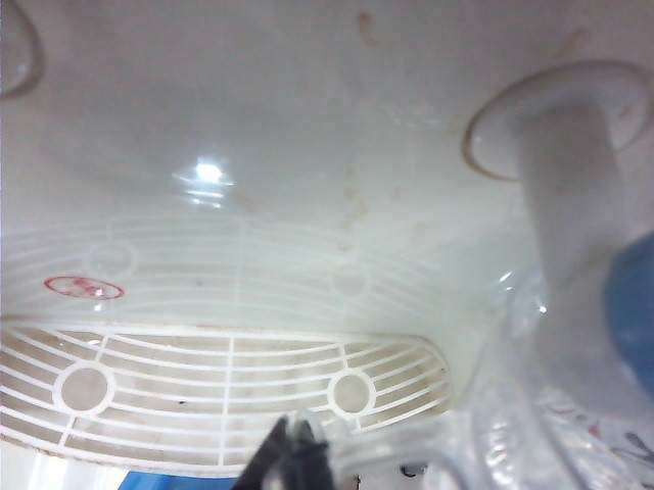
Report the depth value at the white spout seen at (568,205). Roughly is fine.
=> ~0.07 metres
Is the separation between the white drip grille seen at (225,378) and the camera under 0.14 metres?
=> nope
